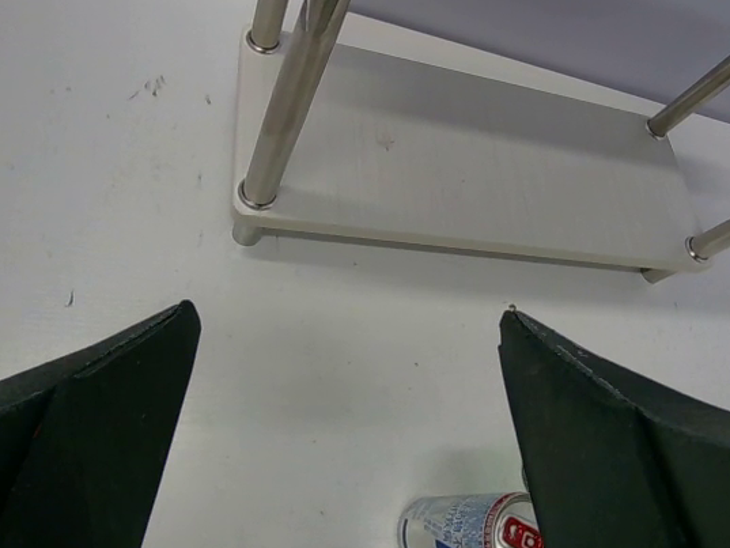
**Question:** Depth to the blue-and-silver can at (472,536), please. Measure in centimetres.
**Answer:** 31.3 centimetres

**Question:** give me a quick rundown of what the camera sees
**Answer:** A rack with a flat pale shelf and shiny metal posts stands on a white, slightly marked surface. Two dark gripper fingers come in from the lower left and right, and a drink can lies partly in view at the bottom, next to the right finger.

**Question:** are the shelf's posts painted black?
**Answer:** No, they're shiny silver metal.

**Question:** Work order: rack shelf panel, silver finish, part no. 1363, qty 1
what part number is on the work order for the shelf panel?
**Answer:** The shelf panel's part number is 1363.

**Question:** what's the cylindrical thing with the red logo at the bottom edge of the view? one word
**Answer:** Can

